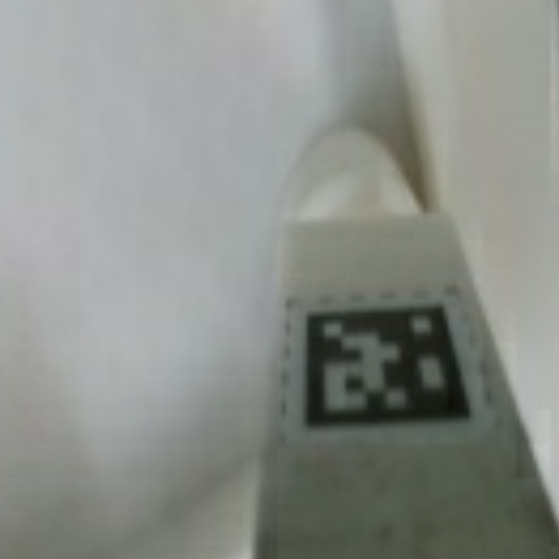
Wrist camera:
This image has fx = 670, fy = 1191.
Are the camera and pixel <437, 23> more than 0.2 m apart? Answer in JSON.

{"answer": false}

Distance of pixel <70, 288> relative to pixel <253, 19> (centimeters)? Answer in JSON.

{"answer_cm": 5.4}

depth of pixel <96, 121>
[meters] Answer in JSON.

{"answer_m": 0.153}

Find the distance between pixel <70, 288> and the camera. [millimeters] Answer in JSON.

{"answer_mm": 159}

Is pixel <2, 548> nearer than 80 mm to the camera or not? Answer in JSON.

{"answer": false}

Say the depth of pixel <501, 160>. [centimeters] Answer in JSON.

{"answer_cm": 12.6}

